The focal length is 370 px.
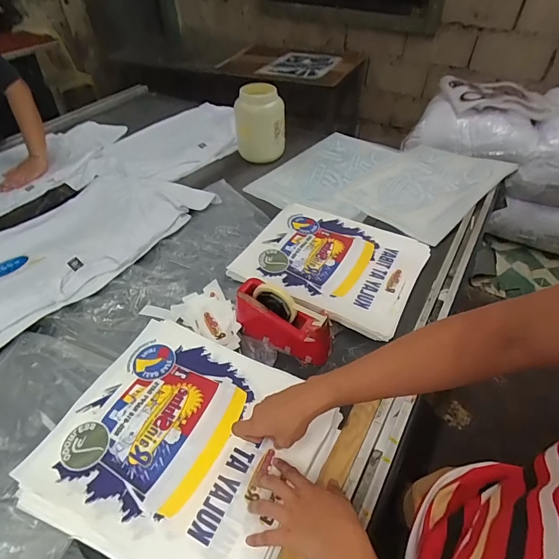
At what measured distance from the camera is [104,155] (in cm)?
139.4

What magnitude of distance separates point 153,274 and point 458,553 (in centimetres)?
76.6

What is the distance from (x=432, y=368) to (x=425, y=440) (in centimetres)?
119.1

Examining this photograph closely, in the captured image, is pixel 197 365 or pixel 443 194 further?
pixel 443 194

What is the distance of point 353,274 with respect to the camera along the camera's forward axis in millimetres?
862

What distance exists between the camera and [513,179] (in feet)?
5.386

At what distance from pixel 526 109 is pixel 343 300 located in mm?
1476

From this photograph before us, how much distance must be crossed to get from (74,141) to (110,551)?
1513mm

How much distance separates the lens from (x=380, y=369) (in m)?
0.451

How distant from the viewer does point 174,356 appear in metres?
0.701

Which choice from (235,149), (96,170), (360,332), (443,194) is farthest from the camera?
(235,149)

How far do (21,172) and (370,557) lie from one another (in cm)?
148.5

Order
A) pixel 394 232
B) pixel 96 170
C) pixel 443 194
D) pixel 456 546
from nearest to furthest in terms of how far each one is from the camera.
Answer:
pixel 456 546 → pixel 394 232 → pixel 443 194 → pixel 96 170

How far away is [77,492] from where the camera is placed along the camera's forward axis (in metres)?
0.540

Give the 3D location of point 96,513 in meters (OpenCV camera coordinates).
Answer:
(-0.258, 0.330, 0.519)

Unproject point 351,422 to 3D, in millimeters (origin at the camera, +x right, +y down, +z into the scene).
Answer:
(120, 237, 611)

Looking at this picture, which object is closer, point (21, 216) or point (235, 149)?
point (21, 216)

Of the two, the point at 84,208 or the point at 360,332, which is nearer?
the point at 360,332

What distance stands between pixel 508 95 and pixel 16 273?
2003mm

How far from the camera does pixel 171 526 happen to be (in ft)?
1.652

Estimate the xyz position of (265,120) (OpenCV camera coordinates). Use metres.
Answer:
(-0.046, -0.532, 1.232)

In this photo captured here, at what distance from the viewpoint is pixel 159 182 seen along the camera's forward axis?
116.8 cm

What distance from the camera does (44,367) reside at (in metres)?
0.708
